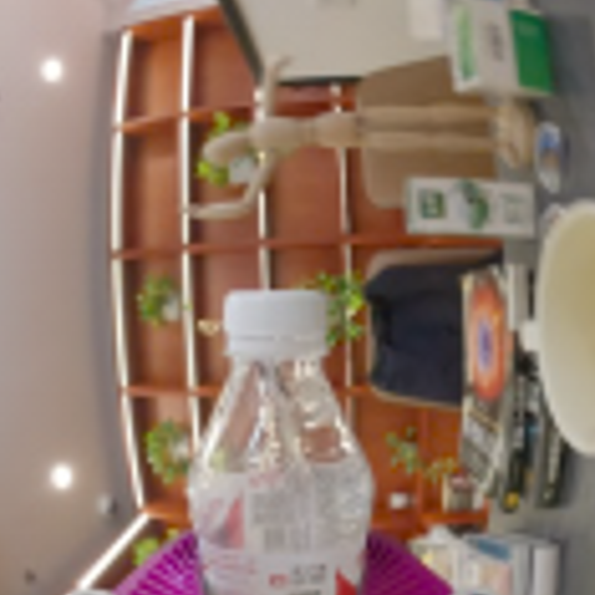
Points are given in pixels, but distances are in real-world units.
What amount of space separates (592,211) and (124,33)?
311.7cm

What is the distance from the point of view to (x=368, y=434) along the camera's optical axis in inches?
99.09

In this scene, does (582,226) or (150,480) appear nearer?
(582,226)

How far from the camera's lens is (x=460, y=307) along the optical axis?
928 millimetres

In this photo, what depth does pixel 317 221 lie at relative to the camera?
7.936ft

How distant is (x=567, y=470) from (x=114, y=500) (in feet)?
9.286

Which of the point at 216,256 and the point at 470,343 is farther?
the point at 216,256

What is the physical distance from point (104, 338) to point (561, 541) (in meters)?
2.582

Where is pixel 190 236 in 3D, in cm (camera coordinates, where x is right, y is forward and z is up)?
(-60.2, 247.7, 35.7)

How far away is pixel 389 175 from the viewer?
3.261ft

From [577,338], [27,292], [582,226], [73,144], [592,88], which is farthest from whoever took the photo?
[73,144]

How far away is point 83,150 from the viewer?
2.320m

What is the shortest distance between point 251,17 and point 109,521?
108.68 inches

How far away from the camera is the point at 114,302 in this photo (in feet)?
7.998

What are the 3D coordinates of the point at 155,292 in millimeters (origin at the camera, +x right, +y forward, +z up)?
(-789, 2396, 40)

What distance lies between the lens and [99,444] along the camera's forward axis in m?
2.396

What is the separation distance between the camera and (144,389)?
246.7cm

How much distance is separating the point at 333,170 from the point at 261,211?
1.492 ft

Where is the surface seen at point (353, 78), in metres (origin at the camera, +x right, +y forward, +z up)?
(0.181, 1.280, 0.696)

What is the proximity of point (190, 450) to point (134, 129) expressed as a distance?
1.945m

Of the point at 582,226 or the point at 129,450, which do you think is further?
the point at 129,450

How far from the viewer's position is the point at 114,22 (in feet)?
7.985

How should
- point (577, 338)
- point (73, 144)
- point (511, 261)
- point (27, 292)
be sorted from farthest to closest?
point (73, 144) > point (27, 292) > point (511, 261) > point (577, 338)
